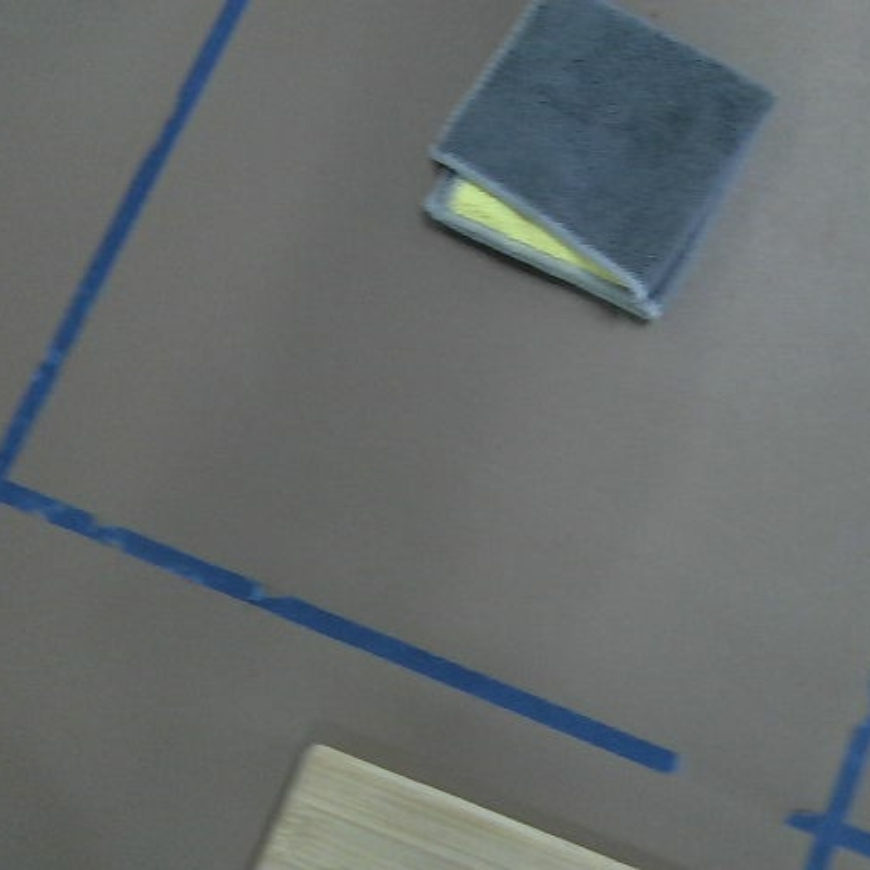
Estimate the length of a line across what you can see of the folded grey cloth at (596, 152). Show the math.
Real size ≈ 12.4 cm
Opposite edges: (474, 86), (711, 214)
Apparent size = √((711 - 474)² + (214 - 86)²) = 269 px
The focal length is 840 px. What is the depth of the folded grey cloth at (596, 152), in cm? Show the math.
Depth = focal length × real size / apparent size = 840 × 12.4 / 269 = 38.7 cm
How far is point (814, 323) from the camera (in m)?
0.39
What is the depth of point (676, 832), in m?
0.35
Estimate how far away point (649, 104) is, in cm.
38.6
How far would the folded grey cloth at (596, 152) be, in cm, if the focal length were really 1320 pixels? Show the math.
Depth = focal length × real size / apparent size = 1320 × 12.4 / 269 = 60.8 cm
